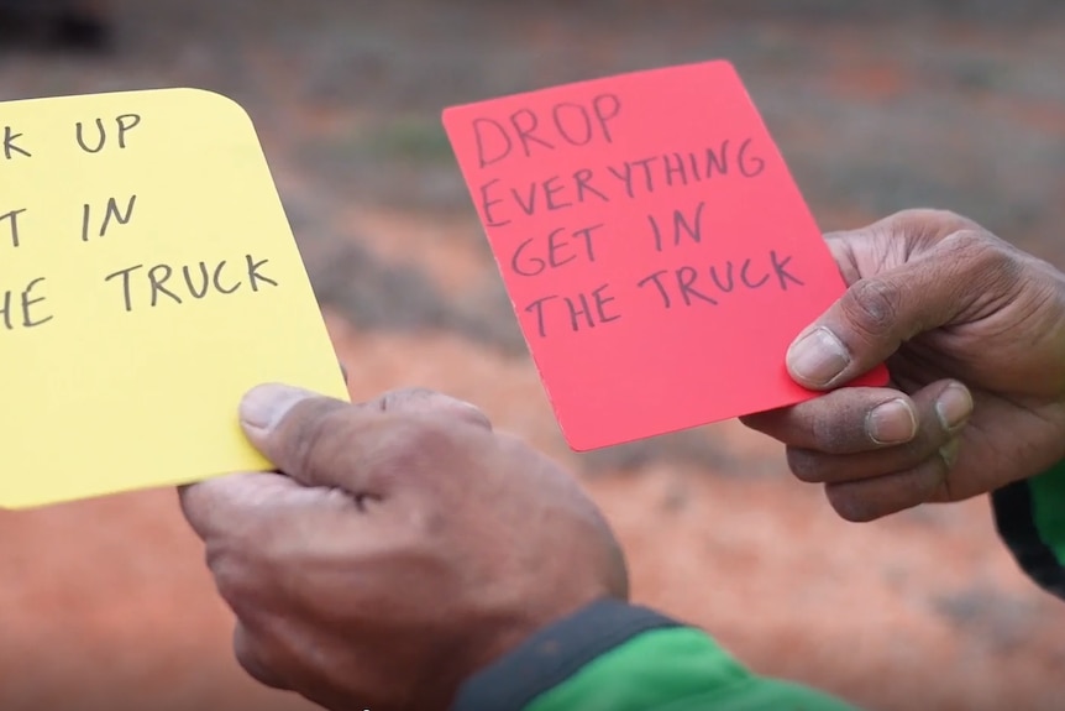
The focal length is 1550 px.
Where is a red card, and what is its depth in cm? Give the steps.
Position in the image: (648, 247)
Edges: (540, 92), (759, 411)
Size in the image = sqrt((759 - 540)**2 + (411 - 92)**2) = 387 px
True size ~ 11.3 cm
Distance from the camera = focal length * true size / size in the image = 1550 * 11.3 / 387 = 45.3 cm
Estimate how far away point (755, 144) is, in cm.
47.7
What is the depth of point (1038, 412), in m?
0.502
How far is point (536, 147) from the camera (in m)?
0.461
